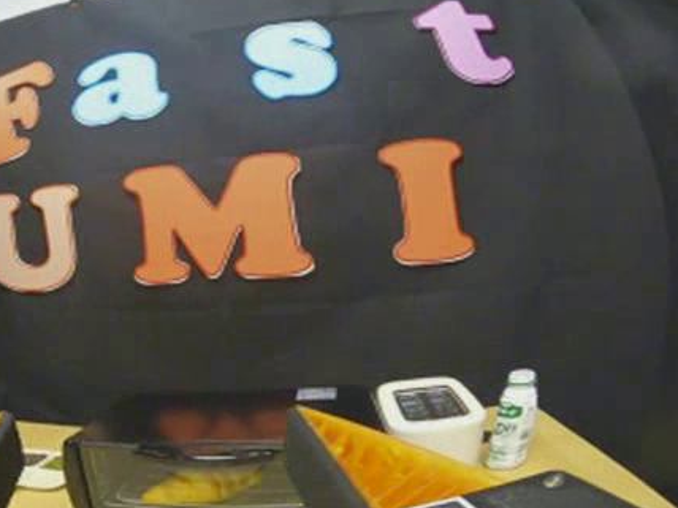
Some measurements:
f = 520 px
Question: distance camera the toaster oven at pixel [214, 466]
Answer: Close to 50.9 centimeters.

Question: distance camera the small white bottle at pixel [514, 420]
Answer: Close to 61.8 centimeters.

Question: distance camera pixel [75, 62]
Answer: Close to 99.8 centimeters.

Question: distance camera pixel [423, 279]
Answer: Close to 103.8 centimeters.

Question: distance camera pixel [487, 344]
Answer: Close to 104.6 centimeters.

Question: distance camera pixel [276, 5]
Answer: Close to 100.0 centimeters.

